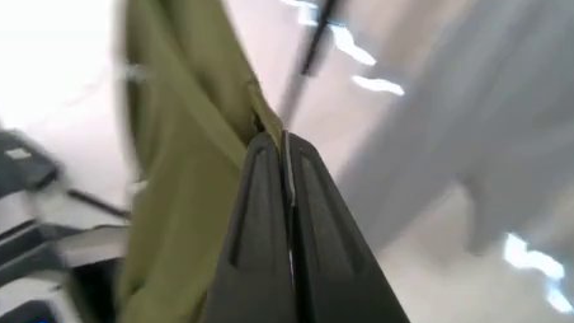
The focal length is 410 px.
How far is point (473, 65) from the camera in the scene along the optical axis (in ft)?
1.443

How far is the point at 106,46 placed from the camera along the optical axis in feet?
4.679

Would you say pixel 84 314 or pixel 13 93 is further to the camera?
pixel 13 93

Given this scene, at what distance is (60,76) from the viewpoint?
1292mm

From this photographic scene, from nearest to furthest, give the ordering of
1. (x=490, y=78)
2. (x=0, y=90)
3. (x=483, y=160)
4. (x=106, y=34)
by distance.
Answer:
(x=490, y=78), (x=483, y=160), (x=0, y=90), (x=106, y=34)

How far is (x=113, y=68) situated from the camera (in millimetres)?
1383

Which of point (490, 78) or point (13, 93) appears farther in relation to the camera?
point (13, 93)

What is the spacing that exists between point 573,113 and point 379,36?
46.03 inches

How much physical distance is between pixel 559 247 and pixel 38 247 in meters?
1.413

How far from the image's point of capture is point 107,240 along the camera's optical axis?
0.802 m

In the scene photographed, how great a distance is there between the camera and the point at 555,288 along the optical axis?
1.336 m

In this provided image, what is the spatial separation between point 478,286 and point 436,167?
83.2 centimetres

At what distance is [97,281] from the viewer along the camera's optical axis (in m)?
0.759

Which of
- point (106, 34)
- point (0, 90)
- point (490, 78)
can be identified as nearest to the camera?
point (490, 78)

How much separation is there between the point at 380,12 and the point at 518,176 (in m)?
1.108

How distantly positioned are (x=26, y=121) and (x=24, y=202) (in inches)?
31.32

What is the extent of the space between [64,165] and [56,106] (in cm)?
22.8

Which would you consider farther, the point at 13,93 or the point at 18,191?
the point at 13,93

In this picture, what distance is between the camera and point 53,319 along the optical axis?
1.575ft

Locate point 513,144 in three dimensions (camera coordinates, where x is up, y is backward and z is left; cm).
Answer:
(2.4, -60.3, -31.5)

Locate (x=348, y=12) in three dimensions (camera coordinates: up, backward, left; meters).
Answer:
(0.618, -1.716, -0.251)

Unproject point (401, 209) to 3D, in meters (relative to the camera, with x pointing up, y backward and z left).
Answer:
(-0.076, -0.679, -0.182)

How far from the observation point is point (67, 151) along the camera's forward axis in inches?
45.43
